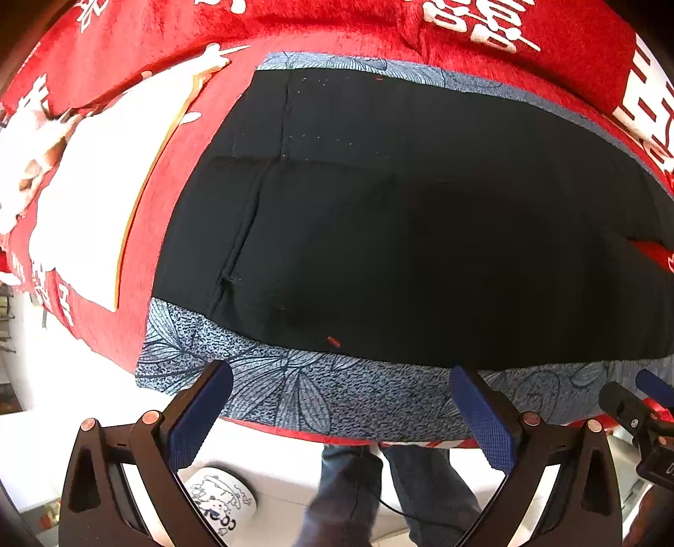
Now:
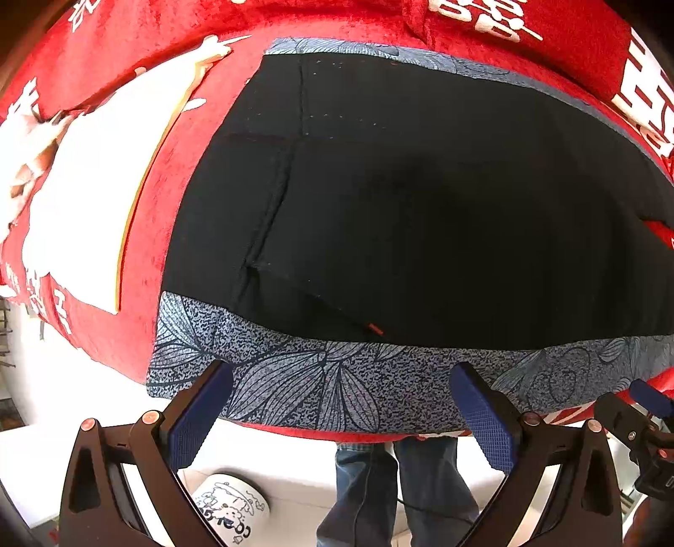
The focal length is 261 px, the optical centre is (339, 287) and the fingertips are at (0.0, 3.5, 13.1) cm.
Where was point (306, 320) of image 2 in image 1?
[273, 329]
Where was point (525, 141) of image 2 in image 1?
[510, 158]
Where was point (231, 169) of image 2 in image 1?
[214, 189]
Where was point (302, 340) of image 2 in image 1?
[268, 347]
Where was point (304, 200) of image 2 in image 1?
[274, 222]
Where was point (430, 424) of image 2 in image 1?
[380, 433]
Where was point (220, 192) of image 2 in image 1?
[204, 210]
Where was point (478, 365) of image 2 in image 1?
[431, 381]
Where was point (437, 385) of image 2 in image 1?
[389, 397]
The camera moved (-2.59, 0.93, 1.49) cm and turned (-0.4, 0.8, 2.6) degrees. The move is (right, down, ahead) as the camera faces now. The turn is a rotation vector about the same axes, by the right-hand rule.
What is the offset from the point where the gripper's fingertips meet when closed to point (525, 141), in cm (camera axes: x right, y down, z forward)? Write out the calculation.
In image 1: (510, 158)
Lens distortion: too large to triangulate
Estimated depth ≈ 16.1 cm
Right of the camera ≈ 16.7 cm
Down from the camera ≈ -13.1 cm
From the fingertips = (right, down, depth) − fingertips = (16.7, -13.1, 16.1) − (0.0, 3.5, 13.1) = (16.7, -16.6, 3.0) cm
Between the fingers? no
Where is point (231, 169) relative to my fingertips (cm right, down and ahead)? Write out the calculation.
In image 1: (214, 189)
Lens distortion: too large to triangulate
Estimated depth ≈ 15.5 cm
Right of the camera ≈ -7.4 cm
Down from the camera ≈ -8.1 cm
From the fingertips = (right, down, depth) − fingertips = (-7.4, -8.1, 15.5) − (0.0, 3.5, 13.1) = (-7.4, -11.6, 2.4) cm
Between the fingers? no
